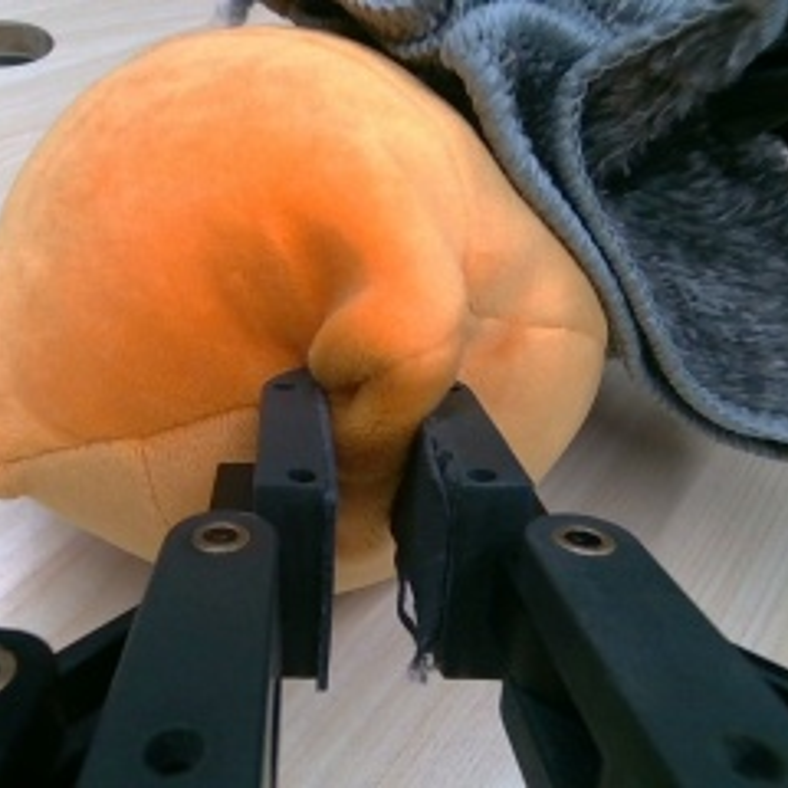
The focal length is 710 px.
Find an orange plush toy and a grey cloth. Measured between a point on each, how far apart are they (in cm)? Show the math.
Orange plush toy: pixel (228, 247), depth ≈ 9.4 cm
Grey cloth: pixel (687, 247), depth ≈ 16.0 cm
Offset in the image plane ≈ 9.9 cm
Depth offset = 16.0 − 9.4 = 6.6 cm
Total distance = √(offset in the image plane² + depth offset²) = √(9.9² + 6.6²) = 11.9 cm
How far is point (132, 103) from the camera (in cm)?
10.0
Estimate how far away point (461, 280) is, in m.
0.093
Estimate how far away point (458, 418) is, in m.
0.092
